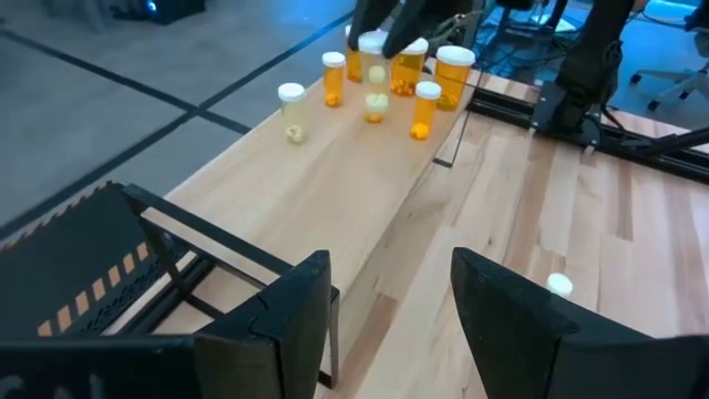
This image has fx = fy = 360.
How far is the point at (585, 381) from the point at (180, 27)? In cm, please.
364.3 cm
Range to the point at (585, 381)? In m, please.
0.052 m
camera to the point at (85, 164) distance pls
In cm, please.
181.1 cm
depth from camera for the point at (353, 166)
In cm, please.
37.9 cm
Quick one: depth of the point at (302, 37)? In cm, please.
299.7 cm
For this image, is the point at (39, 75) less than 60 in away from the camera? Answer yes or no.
no
